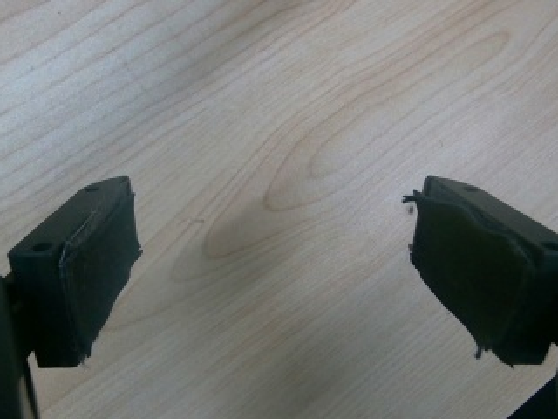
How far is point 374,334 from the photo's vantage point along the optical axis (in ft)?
0.500

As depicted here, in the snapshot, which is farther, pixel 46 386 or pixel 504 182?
pixel 504 182

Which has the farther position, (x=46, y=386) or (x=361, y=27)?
(x=361, y=27)

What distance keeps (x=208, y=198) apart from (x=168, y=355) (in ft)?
0.199

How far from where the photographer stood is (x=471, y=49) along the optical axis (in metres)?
0.162

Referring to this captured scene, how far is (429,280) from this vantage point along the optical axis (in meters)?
0.101

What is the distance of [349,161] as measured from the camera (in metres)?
0.152

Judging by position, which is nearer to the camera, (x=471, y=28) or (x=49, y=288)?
(x=49, y=288)

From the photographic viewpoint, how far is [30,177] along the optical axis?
0.432 ft

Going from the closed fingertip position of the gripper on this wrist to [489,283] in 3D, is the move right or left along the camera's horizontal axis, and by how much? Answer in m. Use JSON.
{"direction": "right", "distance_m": 0.046}

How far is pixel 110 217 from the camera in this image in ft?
0.281

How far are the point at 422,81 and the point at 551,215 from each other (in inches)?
3.11

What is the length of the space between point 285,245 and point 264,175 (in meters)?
0.028

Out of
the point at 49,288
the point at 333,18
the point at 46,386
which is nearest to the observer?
the point at 49,288

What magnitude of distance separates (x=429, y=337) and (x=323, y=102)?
10.4cm

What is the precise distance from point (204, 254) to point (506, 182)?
5.02 inches

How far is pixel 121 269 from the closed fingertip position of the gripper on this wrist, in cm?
4.4

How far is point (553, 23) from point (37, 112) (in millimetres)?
213

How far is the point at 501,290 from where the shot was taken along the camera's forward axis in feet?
0.254

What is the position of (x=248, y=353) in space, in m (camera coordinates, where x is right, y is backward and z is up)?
(-0.012, -0.144, -0.055)

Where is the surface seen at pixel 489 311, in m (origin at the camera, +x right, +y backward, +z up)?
(0.043, -0.081, -0.021)

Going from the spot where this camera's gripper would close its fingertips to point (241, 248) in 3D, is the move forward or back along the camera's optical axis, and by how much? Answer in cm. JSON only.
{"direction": "forward", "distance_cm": 3.6}

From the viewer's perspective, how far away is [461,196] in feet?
0.303

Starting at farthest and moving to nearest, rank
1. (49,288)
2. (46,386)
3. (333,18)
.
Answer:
(333,18) → (46,386) → (49,288)

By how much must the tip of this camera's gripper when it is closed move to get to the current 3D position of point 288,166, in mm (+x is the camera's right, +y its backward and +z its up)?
(7, -40, 12)

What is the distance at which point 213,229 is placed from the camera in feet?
0.467

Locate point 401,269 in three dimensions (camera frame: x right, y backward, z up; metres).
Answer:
(0.049, -0.155, -0.024)
